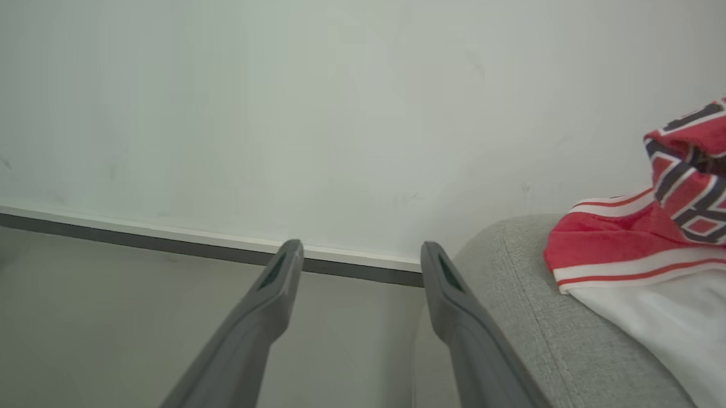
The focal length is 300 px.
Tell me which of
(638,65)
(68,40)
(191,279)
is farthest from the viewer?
(191,279)

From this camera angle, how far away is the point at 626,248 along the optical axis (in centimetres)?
18.6

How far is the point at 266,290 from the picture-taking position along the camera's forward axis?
8.5 cm

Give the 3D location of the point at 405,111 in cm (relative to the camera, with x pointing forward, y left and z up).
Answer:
(46.6, -6.3, 14.0)

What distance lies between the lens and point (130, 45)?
1.521 ft

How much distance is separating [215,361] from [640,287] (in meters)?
0.23

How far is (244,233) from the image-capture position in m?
0.62

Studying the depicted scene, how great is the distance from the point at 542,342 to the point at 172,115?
596mm

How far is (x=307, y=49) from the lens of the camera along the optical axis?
0.44 metres

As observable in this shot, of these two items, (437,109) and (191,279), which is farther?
(191,279)

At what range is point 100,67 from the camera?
19.05 inches

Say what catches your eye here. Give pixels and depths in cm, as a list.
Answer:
- seat (527,281): 20.9 cm

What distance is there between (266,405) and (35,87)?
0.67 metres

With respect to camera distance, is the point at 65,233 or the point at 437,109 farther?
the point at 65,233

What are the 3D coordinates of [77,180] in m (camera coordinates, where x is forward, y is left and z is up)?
(0.597, 0.587, 0.050)

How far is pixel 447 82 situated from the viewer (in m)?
0.44

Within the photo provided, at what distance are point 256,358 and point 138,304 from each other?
24.95 inches

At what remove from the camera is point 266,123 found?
499 millimetres
